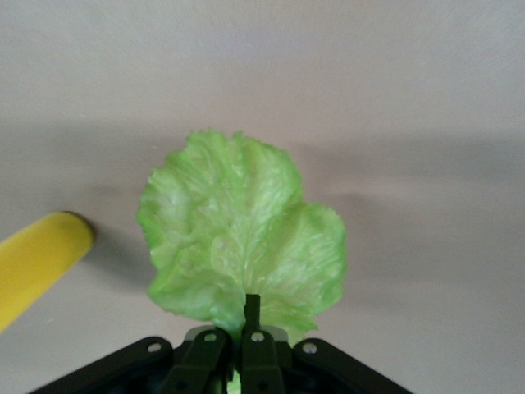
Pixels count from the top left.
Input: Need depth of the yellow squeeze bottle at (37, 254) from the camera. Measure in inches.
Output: 9.1 inches
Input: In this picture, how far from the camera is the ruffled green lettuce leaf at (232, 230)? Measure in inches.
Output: 5.4 inches
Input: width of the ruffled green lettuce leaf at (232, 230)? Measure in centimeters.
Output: 9.8 centimeters
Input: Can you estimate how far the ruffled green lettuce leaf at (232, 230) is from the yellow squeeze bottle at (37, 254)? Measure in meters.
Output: 0.181 meters
